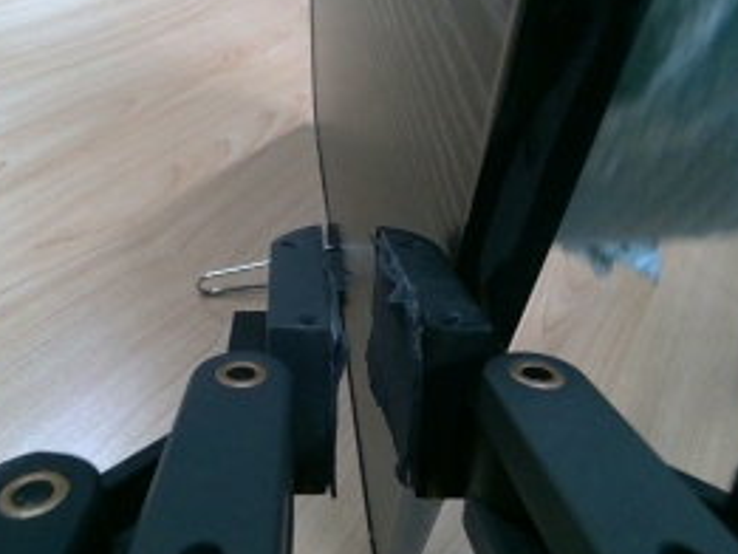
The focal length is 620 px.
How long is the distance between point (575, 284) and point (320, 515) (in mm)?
233

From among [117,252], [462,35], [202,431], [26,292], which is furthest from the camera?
[117,252]

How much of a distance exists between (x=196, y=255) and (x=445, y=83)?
24.3 cm

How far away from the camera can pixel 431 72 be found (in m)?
0.10

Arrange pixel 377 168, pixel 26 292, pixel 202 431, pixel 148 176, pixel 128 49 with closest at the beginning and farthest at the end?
pixel 202 431 < pixel 377 168 < pixel 26 292 < pixel 148 176 < pixel 128 49

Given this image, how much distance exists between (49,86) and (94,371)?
0.20 meters

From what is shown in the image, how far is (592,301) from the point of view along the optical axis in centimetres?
40.2

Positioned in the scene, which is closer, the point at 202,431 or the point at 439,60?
the point at 202,431

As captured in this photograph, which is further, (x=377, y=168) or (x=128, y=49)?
(x=128, y=49)

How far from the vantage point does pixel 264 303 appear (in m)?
0.31

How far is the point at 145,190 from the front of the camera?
0.33m

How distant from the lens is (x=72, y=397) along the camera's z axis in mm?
245

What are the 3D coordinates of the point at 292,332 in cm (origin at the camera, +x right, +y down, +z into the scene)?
(-1.1, 0.7, 8.3)

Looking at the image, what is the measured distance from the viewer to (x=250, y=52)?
0.45 metres

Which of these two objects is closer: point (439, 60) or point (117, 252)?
point (439, 60)

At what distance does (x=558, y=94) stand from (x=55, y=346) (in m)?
0.25

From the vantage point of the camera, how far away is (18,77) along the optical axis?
351 millimetres

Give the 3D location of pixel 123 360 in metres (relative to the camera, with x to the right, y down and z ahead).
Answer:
(-0.110, 0.038, 0.264)

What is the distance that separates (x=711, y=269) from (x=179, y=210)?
37.2cm

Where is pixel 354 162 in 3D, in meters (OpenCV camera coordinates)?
(-0.006, -0.044, 0.238)

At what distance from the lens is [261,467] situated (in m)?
0.06

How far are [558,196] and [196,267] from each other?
0.26m

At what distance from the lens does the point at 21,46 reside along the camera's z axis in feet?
1.22
